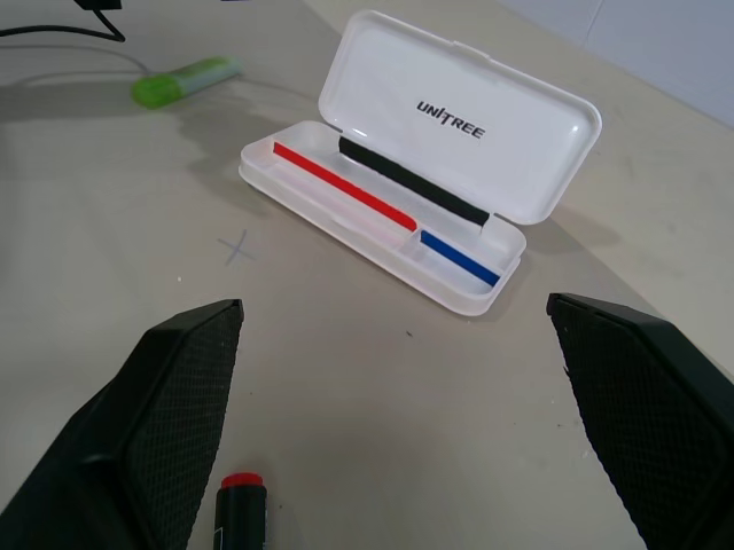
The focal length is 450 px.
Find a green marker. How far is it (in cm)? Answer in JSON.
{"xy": [158, 91], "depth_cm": 36.9}
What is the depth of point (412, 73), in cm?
33.3
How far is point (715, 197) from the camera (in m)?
0.425
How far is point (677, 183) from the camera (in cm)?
43.6
